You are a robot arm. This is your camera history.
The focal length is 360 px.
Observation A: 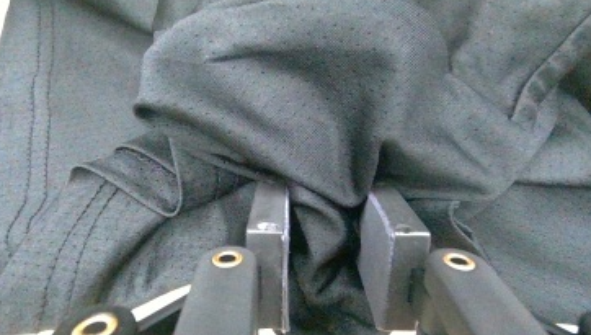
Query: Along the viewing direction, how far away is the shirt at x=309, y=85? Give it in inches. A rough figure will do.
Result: roughly 4 inches
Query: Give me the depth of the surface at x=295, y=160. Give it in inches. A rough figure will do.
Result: roughly 4 inches
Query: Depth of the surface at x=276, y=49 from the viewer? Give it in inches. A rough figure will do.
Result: roughly 3 inches
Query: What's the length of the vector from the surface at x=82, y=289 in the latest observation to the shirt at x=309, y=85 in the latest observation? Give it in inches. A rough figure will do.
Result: roughly 3 inches
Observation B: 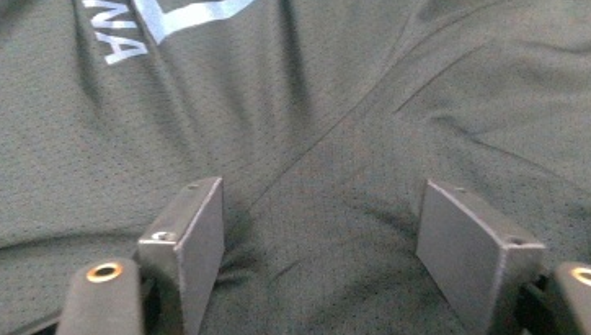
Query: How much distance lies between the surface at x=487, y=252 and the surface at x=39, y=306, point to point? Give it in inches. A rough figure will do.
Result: roughly 6 inches
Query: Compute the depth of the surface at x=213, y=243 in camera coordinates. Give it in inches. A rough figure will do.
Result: roughly 3 inches
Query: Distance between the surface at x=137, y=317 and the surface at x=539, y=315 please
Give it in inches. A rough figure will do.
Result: roughly 3 inches
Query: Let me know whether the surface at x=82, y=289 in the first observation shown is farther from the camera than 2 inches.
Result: yes
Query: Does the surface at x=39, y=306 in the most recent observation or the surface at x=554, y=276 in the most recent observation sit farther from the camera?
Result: the surface at x=39, y=306 in the most recent observation
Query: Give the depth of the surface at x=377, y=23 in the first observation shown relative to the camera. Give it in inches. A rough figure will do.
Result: roughly 3 inches
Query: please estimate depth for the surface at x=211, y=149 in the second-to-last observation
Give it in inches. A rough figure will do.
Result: roughly 4 inches
